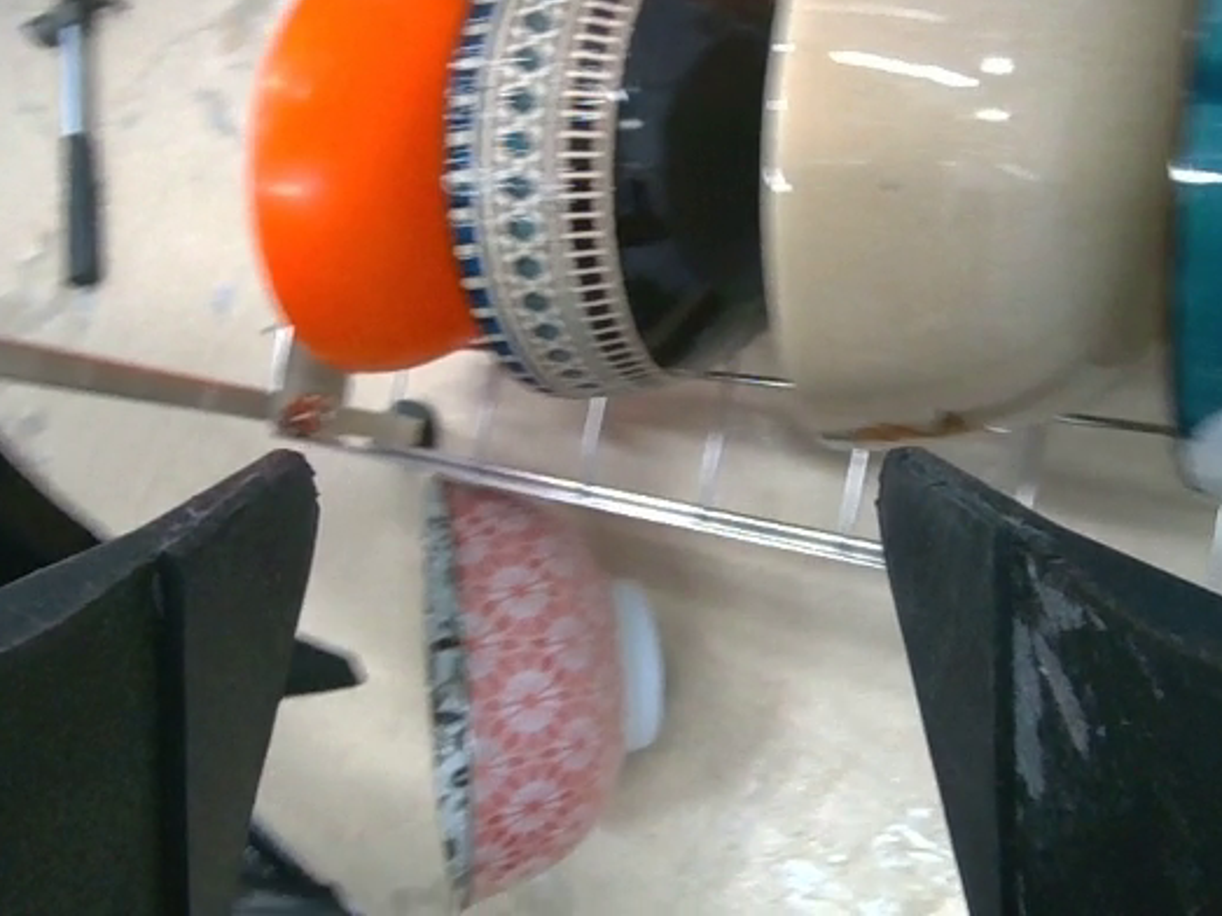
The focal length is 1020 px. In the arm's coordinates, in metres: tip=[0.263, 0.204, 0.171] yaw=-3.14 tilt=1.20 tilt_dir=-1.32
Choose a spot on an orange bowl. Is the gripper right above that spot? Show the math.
Orange bowl: at (346, 134)
Spot straight below the gripper: (913, 535)
Gap right in the image ≈ -0.079 m
Gap up in the image ≈ 0.083 m
Image right, in the arm's axes = (cos(yaw), sin(yaw)) = (cos(-3.14), sin(-3.14)) = (-1.000, -0.002)
Image up, in the arm's axes = (-sin(yaw), cos(yaw)) = (0.002, -1.000)
Move = gap right × image right + gap up × image up = -0.079 × (-1.000, -0.002) + 0.083 × (0.002, -1.000) = (0.079, -0.083) m
Goal = tip + move = (0.263, 0.204) + (0.079, -0.083) = (0.342, 0.121) m
Distance to move = √(0.079² + (-0.083)²) = 0.115 m
Lined up (within 0.02 m)? 0.115 ≥ 0.02, so no
